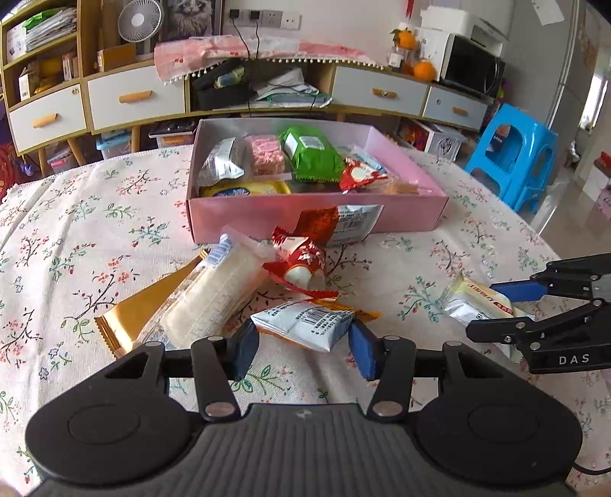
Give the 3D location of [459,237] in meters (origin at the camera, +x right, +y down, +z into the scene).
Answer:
(0.178, -0.025, 0.288)

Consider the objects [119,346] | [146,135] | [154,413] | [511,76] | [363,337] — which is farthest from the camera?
[511,76]

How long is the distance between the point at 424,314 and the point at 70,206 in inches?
14.80

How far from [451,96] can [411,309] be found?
134.9cm

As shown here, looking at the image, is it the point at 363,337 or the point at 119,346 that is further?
the point at 119,346

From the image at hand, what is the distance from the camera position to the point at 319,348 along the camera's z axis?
0.133 meters

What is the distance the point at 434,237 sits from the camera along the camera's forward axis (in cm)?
28.2

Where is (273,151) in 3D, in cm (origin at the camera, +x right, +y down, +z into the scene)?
(-3.2, -11.7, 29.3)

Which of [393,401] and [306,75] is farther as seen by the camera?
[306,75]

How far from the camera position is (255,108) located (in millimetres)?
903

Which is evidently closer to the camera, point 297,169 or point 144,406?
point 144,406

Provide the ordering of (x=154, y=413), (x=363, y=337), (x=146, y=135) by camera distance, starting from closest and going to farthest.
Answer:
(x=154, y=413)
(x=363, y=337)
(x=146, y=135)

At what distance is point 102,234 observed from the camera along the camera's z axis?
0.718ft

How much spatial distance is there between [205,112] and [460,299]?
99.2cm

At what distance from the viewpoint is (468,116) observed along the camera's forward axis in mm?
1169

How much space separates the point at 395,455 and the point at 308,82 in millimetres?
1247

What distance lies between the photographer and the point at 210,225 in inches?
8.44

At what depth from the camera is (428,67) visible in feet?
3.103

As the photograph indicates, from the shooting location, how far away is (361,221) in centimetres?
22.9

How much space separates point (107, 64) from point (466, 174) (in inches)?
42.26

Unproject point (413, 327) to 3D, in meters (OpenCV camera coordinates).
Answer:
(0.082, 0.050, 0.197)

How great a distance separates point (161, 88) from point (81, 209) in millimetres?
763

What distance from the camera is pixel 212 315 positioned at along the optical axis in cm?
15.0
